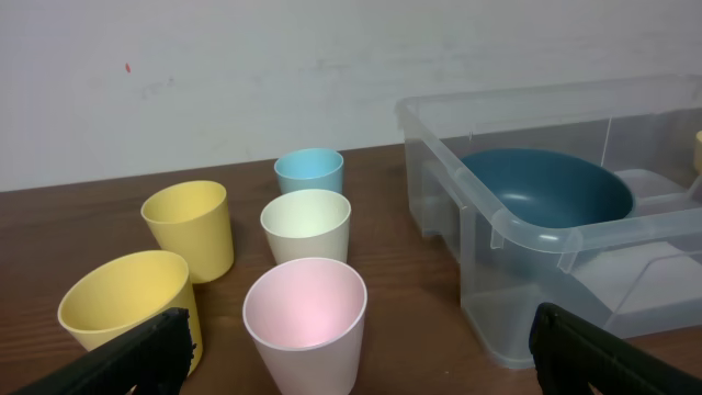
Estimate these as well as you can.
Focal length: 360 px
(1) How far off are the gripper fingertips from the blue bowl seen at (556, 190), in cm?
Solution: Distance is 37.2 centimetres.
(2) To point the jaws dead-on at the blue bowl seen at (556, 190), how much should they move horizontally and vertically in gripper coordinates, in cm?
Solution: Move the gripper 22.3 centimetres to the right and 9.1 centimetres down.
